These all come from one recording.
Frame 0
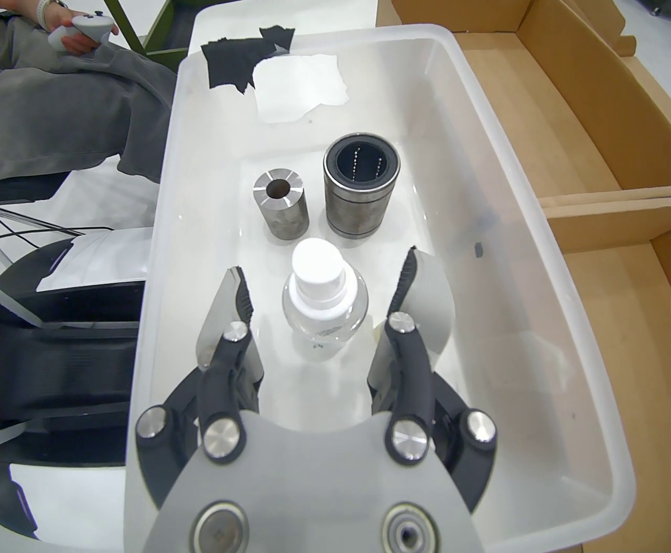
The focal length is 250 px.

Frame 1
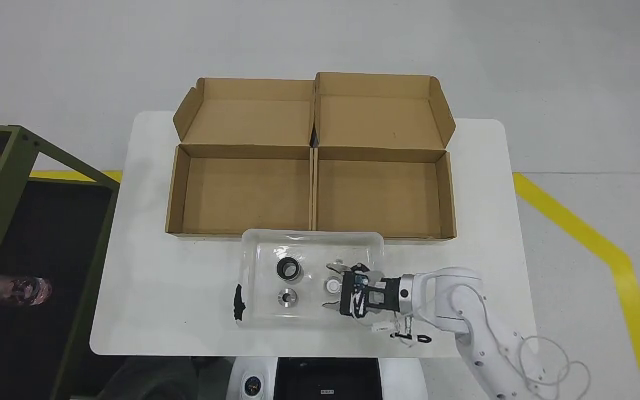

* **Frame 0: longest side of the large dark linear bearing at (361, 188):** 0.08 m
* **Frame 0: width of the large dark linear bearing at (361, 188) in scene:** 0.05 m
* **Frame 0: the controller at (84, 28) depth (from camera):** 0.38 m
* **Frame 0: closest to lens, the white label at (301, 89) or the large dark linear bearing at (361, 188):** The large dark linear bearing
